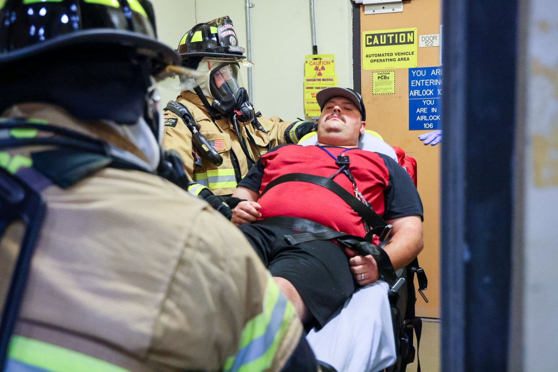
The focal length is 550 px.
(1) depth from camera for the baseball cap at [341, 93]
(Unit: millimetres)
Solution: 2192mm
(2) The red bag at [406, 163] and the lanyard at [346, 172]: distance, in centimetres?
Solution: 45.1cm
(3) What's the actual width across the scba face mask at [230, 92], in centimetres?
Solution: 15.0cm
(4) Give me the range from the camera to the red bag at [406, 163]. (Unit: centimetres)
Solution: 222.4cm
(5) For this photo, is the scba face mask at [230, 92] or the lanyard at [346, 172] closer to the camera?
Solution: the lanyard
